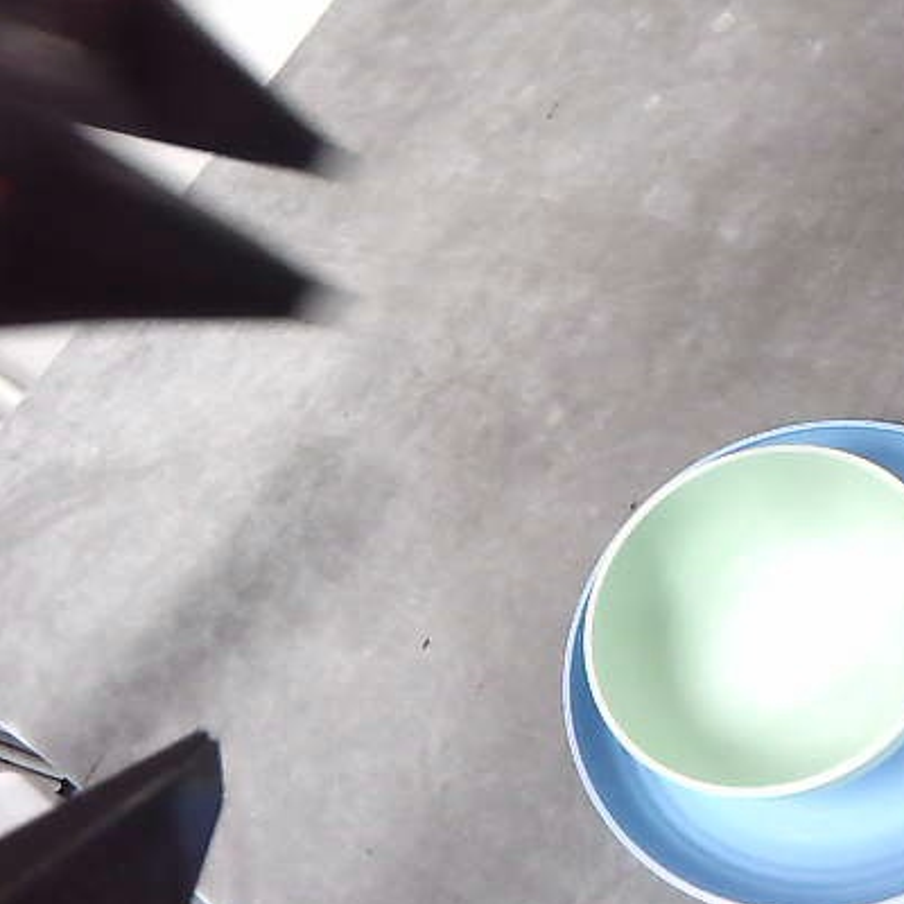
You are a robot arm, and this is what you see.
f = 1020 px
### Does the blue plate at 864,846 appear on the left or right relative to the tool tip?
right

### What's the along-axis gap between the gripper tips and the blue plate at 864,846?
around 18.7 cm

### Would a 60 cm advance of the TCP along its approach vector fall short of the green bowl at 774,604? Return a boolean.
false

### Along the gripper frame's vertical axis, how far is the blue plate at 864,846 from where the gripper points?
16.4 cm down

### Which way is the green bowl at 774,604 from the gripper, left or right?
right

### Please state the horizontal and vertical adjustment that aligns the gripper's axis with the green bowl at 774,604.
7.4 cm right; 11.3 cm down

